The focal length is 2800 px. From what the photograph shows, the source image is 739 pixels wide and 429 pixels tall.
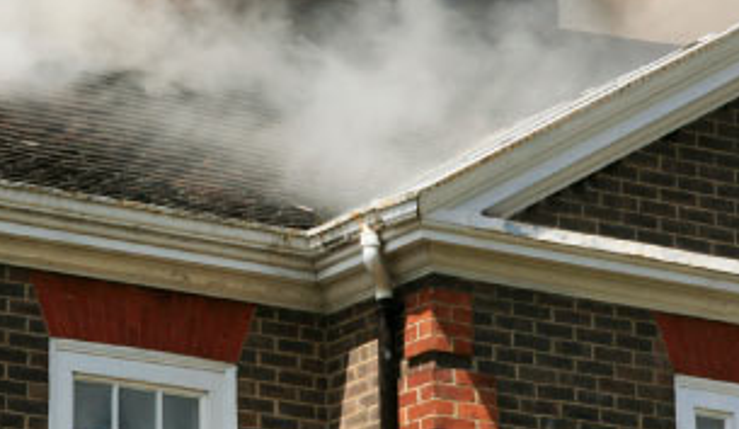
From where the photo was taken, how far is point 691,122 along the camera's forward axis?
18.3m

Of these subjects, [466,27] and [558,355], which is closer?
[558,355]

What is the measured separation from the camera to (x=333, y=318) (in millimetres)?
17939

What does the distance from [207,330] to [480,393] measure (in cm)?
177

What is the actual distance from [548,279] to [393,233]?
3.67ft

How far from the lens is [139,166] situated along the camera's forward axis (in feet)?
59.3

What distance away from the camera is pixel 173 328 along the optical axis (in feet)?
56.9

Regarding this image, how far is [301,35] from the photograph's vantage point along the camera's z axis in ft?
69.6

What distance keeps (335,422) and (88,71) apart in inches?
136

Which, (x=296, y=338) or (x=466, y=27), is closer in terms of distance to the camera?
(x=296, y=338)

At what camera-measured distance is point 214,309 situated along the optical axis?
1755cm

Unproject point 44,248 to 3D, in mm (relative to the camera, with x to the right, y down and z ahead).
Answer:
(-1962, 206, 16869)

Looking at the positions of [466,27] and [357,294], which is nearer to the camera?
[357,294]

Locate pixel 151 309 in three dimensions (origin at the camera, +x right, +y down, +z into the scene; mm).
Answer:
(-1347, 585, 17285)

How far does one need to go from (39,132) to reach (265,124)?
2.05m

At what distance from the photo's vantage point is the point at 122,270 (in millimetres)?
17161

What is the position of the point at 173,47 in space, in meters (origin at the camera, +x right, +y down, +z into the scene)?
(-1.42, -1.21, 20.27)

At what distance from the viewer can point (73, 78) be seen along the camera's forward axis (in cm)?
1936

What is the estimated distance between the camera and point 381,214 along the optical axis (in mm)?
17094

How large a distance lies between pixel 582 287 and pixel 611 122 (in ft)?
3.47

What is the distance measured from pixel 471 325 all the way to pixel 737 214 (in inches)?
88.2
